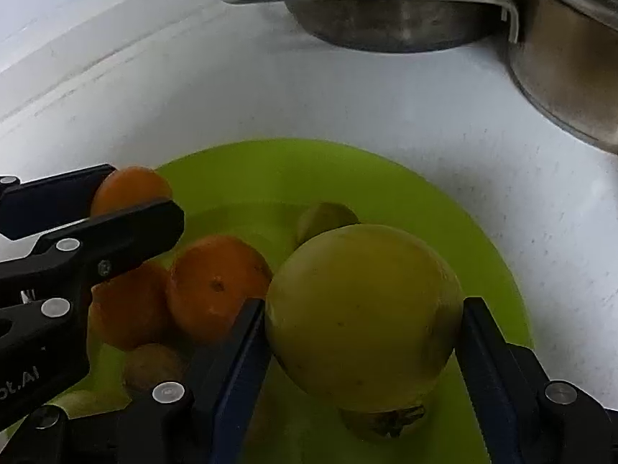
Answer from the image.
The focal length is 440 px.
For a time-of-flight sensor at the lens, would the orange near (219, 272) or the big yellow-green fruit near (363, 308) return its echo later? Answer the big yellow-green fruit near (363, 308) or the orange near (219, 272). The orange.
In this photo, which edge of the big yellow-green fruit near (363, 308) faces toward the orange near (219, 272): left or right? Left.
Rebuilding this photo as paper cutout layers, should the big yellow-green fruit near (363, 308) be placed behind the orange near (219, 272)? No.
